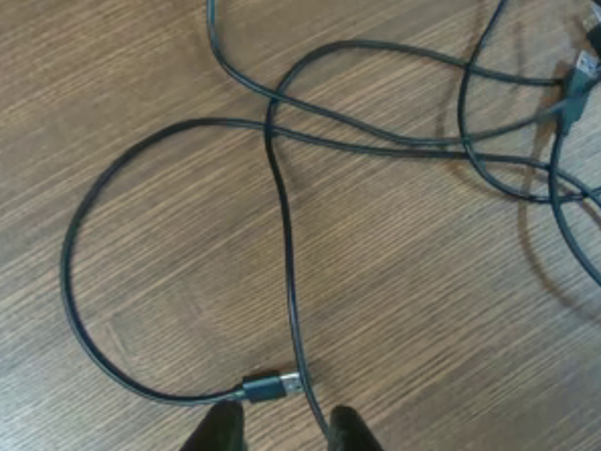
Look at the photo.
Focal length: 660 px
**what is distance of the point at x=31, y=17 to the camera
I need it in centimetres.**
about 31.9 centimetres

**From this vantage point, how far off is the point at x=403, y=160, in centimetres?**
about 32.8 centimetres

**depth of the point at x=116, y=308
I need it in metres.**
about 0.298 metres

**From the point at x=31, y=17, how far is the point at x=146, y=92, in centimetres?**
about 6.9 centimetres

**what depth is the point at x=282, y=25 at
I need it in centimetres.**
about 33.4 centimetres

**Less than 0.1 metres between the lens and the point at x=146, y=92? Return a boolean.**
false

